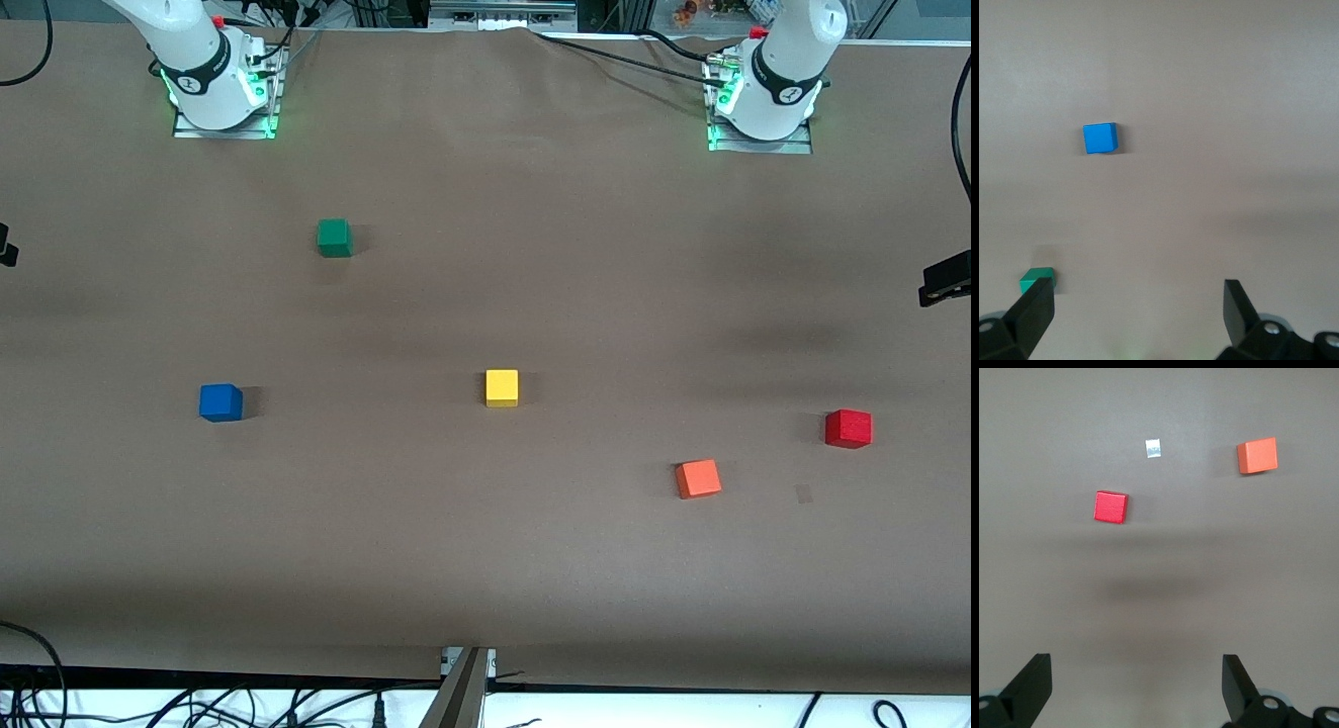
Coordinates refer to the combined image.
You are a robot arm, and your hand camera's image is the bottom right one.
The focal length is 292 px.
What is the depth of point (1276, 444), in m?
0.50
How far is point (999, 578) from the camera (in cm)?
55.6
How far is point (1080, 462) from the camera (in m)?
0.51
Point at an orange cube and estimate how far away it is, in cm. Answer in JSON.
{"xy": [1258, 455], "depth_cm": 46.4}
